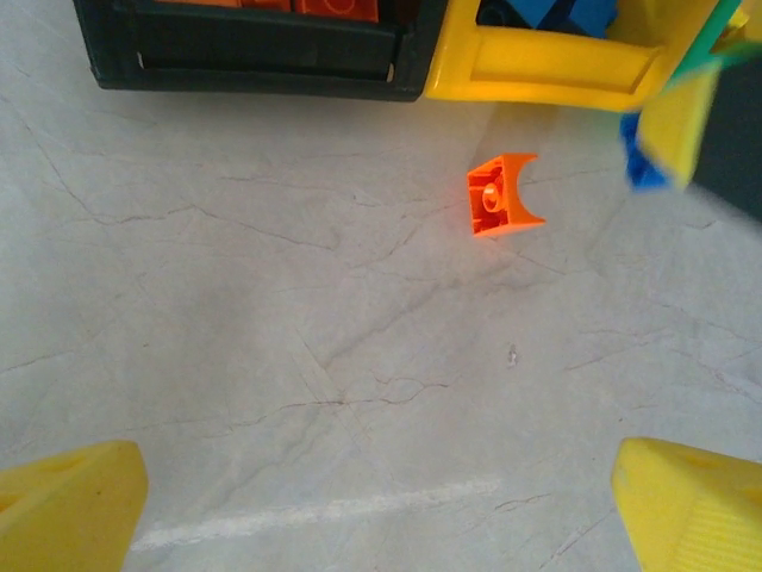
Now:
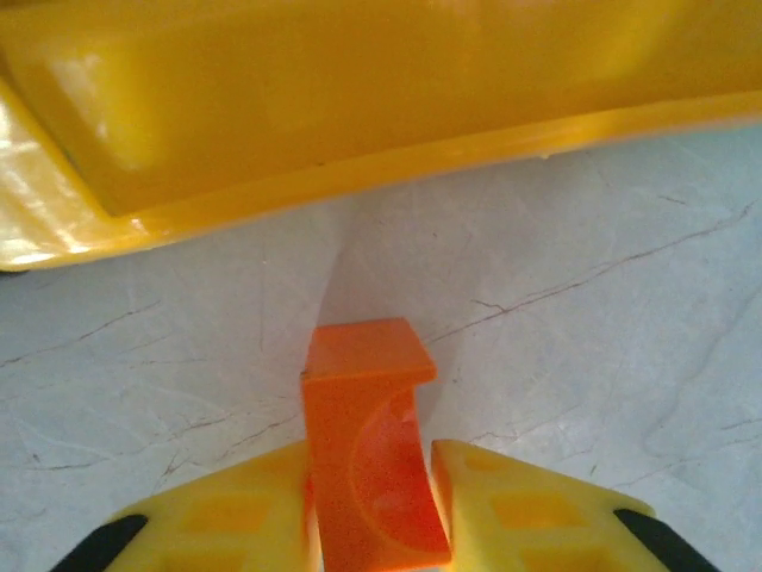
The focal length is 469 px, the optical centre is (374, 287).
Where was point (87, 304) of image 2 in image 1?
[385, 139]
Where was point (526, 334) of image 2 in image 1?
[542, 193]
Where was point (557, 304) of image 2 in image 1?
[553, 184]
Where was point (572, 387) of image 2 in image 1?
[558, 221]
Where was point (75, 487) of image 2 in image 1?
[366, 214]
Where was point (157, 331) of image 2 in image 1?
[409, 156]
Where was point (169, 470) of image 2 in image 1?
[404, 216]
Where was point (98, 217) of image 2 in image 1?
[467, 79]
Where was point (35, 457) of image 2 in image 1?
[354, 196]
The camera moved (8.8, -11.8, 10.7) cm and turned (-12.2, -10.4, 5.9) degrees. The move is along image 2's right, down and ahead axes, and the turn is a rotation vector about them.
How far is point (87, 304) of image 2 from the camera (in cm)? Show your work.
Same point in image 1: (385, 139)
Lens distortion: small
Without the rotation = (385, 139) rotated by (12.2, 10.4, -5.9) degrees = (454, 10)
Shift in x = 454 - 87 = 367 px
Pixels from centre = 454 - 374 = 80 px
Depth = (focal length · move right - pixels from centre · move ahead) / shift = (469 · 8.8 - 80 · 10.7) / 367 = (4127.2 - 856) / 367 = 3271.2 / 367 = 8.9 cm
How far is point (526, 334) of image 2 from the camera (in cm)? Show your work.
Same point in image 1: (542, 193)
Lens distortion: small
Without the rotation = (542, 193) rotated by (12.2, 10.4, -5.9) degrees = (646, 43)
Shift in y = 43 - 334 = -291 px
Pixels from centre = 43 - 287 = -244 px
Depth = (focal length · move down - pixels from centre · move ahead) / shift = (469 · (-11.8) - (-244) · 10.7) / (-291) = (-5534.2 - (-2610.8)) / (-291) = -2923.4 / (-291) = 10.0 cm
